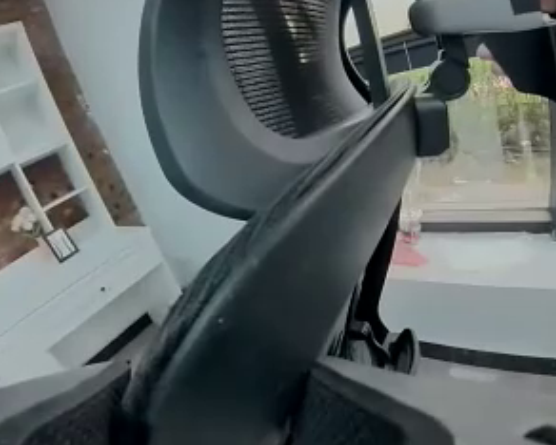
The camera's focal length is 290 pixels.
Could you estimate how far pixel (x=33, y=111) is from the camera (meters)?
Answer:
That's 1.12m.
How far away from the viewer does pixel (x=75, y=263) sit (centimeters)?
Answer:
About 102cm from the camera.
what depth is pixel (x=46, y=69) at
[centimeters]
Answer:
122cm.
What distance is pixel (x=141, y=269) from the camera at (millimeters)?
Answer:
1114mm.
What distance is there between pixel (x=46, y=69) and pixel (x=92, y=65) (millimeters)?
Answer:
Around 332mm, point to point.
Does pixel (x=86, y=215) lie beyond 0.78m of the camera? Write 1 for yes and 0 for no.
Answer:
1
